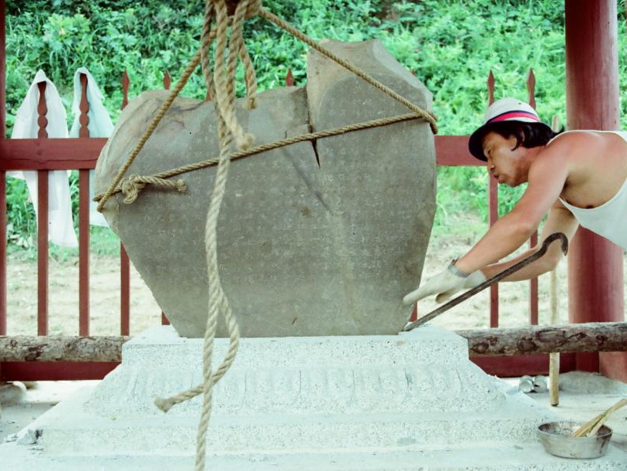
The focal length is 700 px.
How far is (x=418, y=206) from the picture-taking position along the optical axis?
2.37m

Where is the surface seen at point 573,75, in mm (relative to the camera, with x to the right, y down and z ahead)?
(1405, -865, 3784)

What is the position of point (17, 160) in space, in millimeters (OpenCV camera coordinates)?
(-1594, -401, 3824)

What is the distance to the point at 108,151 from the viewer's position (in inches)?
97.8

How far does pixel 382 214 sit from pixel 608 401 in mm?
2019

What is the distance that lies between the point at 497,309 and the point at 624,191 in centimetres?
159

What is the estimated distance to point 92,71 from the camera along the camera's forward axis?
26.3 feet

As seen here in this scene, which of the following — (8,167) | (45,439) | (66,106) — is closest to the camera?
(45,439)

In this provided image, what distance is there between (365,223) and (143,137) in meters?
0.77

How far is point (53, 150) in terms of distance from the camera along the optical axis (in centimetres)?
383

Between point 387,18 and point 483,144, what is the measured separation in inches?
255

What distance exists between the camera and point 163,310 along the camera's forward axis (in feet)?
8.52

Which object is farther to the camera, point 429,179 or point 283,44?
point 283,44

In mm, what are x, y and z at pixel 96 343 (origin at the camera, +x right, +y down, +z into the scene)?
(-1033, 511, 3367)

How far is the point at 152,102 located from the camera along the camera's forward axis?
252 centimetres

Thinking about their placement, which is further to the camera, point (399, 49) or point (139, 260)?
point (399, 49)

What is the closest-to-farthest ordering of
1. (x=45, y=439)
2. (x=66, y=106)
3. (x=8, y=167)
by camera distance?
(x=45, y=439)
(x=8, y=167)
(x=66, y=106)

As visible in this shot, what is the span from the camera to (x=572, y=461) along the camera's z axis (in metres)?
2.03

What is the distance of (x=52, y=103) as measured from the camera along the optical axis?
4149 millimetres

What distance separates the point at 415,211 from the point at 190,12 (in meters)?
6.75

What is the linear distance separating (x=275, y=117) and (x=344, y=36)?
5986 millimetres

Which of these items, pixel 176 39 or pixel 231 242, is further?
pixel 176 39

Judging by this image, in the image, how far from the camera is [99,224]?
13.6ft
